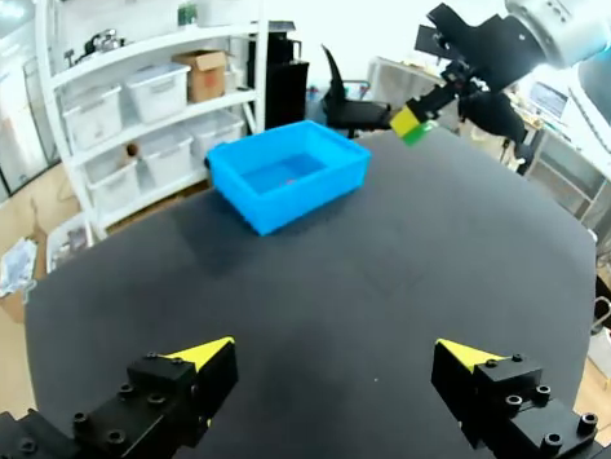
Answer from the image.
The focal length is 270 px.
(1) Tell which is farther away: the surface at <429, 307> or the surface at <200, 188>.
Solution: The surface at <200, 188>.
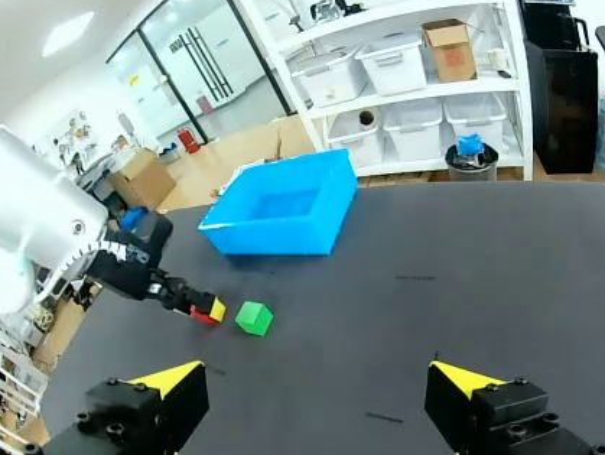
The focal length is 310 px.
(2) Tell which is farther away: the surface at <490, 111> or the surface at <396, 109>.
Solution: The surface at <396, 109>.
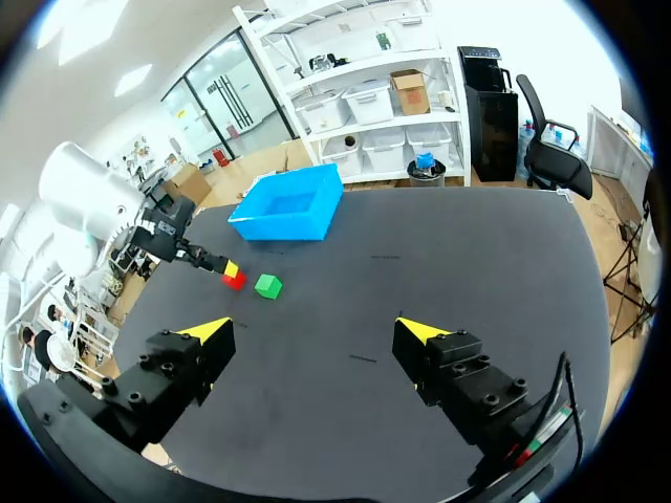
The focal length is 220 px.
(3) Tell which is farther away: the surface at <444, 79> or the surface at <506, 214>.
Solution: The surface at <444, 79>.
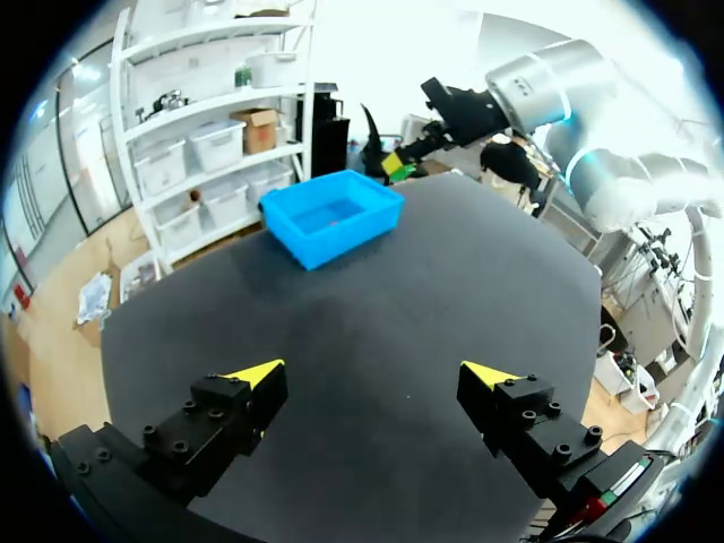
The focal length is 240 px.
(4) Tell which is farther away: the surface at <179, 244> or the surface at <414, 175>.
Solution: The surface at <414, 175>.
